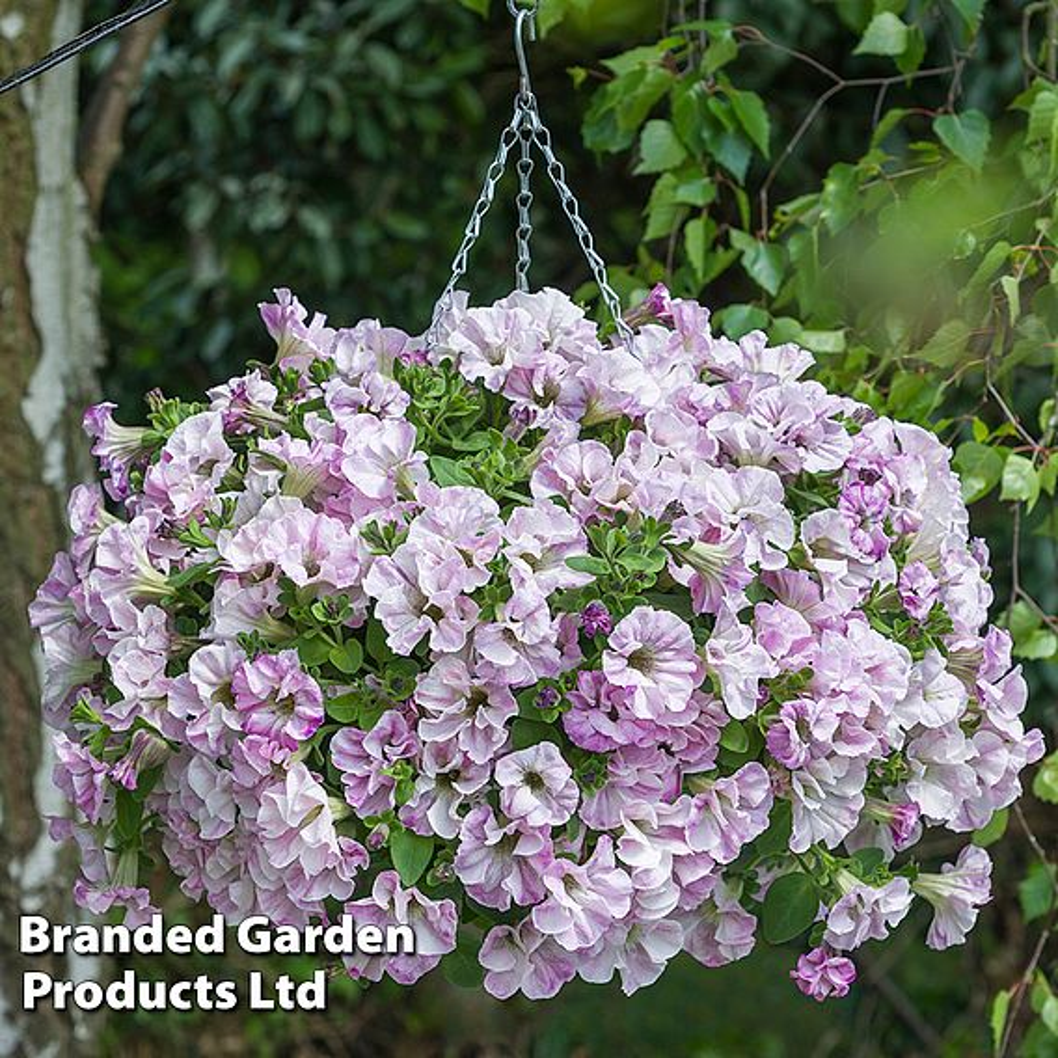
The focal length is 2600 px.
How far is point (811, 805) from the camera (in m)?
1.596
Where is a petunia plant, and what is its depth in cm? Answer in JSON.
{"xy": [531, 654], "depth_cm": 153.5}
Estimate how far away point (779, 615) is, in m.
1.587
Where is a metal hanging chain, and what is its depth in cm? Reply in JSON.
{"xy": [475, 224], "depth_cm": 175.2}
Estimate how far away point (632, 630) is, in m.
1.536
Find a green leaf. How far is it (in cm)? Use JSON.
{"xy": [788, 908], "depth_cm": 165.9}
